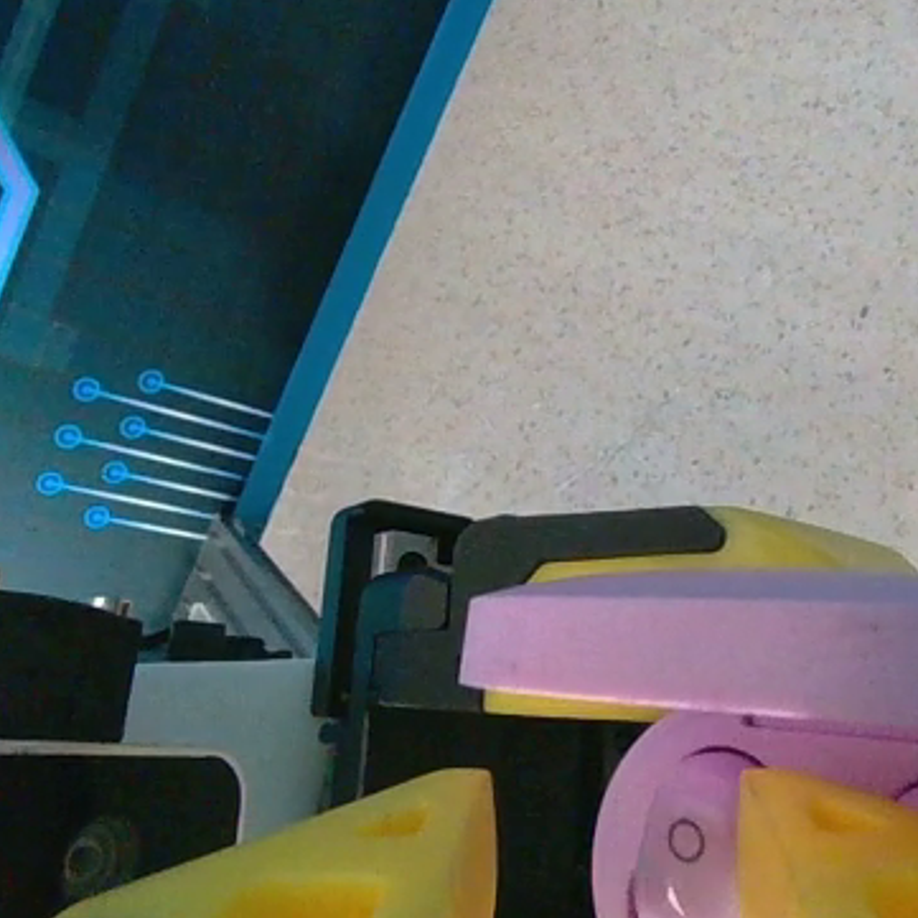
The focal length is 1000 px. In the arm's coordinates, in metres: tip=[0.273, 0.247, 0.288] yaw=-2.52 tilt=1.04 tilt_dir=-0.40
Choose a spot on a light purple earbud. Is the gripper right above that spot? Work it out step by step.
Light purple earbud: at (685, 883)
Where the gripper would land: (685, 821)
Gap right in the picture ≈ -0.001 m
Gap up in the picture ≈ -0.005 m
Picture right, in the arm's axes = (cos(yaw), sin(yaw)) = (cos(-2.52), sin(-2.52)) = (-0.813, -0.582)
Picture up, in the arm's axes = (-sin(yaw), cos(yaw)) = (0.582, -0.813)
Move = gap right × picture right + gap up × picture up = -0.001 × (-0.813, -0.582) + (-0.005) × (0.582, -0.813) = (-0.002, 0.005) m
Goal = tip + move = (0.273, 0.247) + (-0.002, 0.005) = (0.271, 0.252) m
Length of the move = √((-0.002)² + 0.005²) = 0.005 m
Lined up (within 0.02 m)? 0.005 < 0.02, so yes
